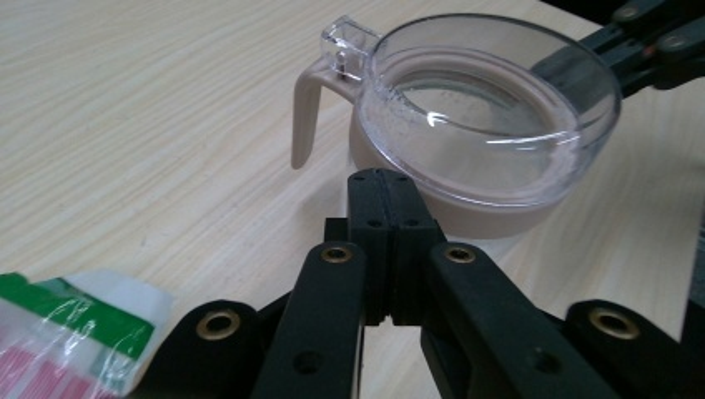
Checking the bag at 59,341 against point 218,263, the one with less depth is the bag at 59,341.
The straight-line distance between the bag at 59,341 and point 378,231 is 0.118 m.
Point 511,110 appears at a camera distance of 0.119 m.
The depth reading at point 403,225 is 0.083 m.
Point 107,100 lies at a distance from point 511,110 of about 0.248 m.
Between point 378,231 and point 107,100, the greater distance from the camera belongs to point 107,100.
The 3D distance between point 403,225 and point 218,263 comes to 0.127 m.
